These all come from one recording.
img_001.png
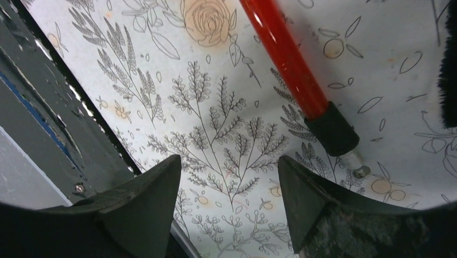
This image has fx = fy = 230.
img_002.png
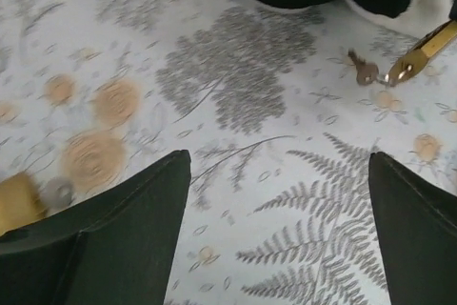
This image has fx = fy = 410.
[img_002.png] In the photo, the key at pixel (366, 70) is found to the right of the gripper.
